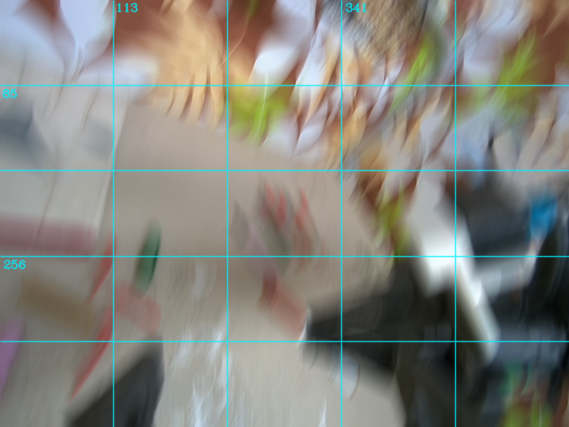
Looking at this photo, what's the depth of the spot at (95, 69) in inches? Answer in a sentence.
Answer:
Seen from the camera, the spot at (95, 69) lies at a depth of 16.5 inches.
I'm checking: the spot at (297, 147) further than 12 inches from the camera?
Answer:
yes
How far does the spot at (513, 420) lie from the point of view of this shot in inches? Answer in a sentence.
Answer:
The camera is separated from the spot at (513, 420) by 22.1 inches.
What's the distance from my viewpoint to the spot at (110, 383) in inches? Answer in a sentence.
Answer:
The spot at (110, 383) lies at roughly 2.8 inches from the camera.
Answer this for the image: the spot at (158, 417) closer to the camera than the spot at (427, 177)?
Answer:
yes
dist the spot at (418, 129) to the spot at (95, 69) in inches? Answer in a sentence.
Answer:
The real-world distance between the spot at (418, 129) and the spot at (95, 69) is approximately 30.1 inches.
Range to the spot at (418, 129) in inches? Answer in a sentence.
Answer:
Measured from the camera, the spot at (418, 129) is 29.3 inches away.
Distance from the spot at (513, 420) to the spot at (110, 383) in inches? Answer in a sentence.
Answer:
The direct distance between the spot at (110, 383) and the spot at (513, 420) works out to 32.0 inches.
